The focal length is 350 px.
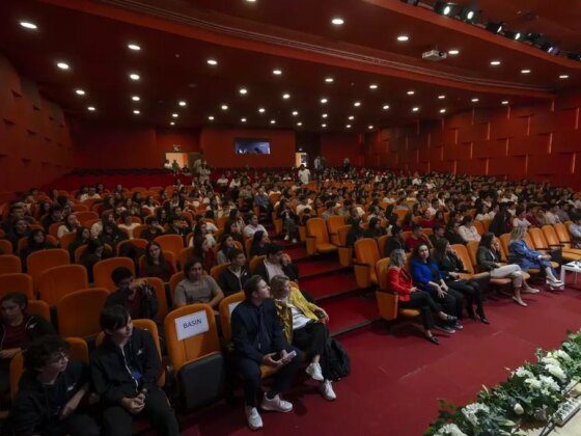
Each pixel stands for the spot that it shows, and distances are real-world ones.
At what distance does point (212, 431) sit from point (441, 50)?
28.5ft

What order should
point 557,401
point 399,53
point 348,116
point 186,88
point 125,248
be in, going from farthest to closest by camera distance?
point 348,116
point 186,88
point 399,53
point 125,248
point 557,401

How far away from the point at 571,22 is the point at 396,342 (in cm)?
840

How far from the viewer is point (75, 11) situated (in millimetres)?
5388

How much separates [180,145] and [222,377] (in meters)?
19.9

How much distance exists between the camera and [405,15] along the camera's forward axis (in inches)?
235

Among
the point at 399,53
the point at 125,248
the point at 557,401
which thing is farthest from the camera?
the point at 399,53

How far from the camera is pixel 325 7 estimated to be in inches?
231

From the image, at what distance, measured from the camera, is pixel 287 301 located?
128 inches

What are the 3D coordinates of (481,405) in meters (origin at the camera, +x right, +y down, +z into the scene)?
(1.39, 1.36, 2.43)

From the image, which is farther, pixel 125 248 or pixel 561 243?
pixel 561 243

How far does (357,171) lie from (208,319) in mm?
18726

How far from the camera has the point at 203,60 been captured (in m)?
7.88

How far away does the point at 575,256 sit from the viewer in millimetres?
5633

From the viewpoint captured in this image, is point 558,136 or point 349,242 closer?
point 349,242

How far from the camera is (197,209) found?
8.53 metres

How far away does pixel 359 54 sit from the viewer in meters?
8.89

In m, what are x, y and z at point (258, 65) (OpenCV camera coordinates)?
(-0.71, -3.57, 8.29)

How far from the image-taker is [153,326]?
2696 millimetres

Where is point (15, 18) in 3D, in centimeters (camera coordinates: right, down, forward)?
(-422, -308, 574)

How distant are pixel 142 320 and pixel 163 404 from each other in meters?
0.64

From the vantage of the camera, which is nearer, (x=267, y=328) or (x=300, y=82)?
(x=267, y=328)

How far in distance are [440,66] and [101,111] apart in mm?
13209
